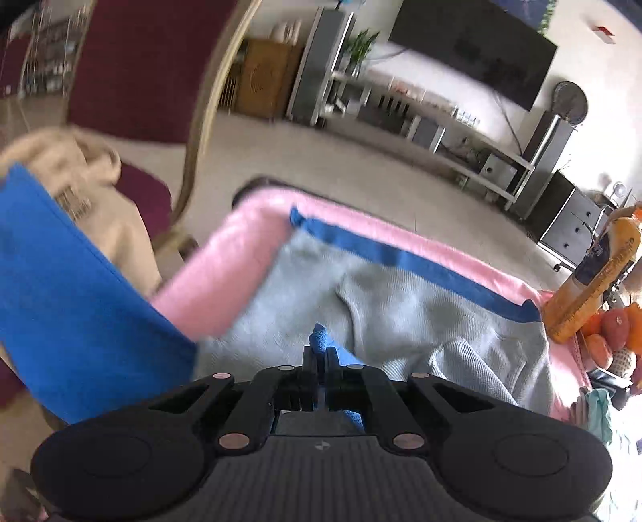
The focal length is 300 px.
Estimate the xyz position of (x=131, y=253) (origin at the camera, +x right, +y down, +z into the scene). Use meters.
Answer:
(-0.177, -0.025, 0.229)

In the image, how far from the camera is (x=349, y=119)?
193.3 cm

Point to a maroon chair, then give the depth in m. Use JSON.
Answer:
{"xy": [140, 60], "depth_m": 0.272}

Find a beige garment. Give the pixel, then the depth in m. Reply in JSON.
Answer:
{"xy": [80, 176], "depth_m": 0.230}

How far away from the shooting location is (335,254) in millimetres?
379

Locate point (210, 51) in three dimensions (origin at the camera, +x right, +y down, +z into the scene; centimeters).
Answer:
(-14.5, -29.2, 27.1)

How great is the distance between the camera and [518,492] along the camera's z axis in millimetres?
36

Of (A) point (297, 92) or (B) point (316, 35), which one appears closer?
(B) point (316, 35)

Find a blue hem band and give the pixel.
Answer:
[401, 261]

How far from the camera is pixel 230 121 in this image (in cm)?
176.3

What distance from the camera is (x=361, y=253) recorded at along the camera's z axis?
1.345ft

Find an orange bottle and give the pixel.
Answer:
[593,281]

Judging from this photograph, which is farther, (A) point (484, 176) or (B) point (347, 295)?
(A) point (484, 176)

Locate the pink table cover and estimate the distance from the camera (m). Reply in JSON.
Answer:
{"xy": [225, 273], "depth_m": 0.320}

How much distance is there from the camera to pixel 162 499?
0.120 ft

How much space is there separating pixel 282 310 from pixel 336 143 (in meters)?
1.919

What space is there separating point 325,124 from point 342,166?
2.157 ft

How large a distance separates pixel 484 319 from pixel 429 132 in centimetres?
187.9

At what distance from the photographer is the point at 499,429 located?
5.7cm

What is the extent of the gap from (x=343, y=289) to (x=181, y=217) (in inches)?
9.28

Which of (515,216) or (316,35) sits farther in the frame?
(515,216)

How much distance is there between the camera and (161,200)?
12.85 inches
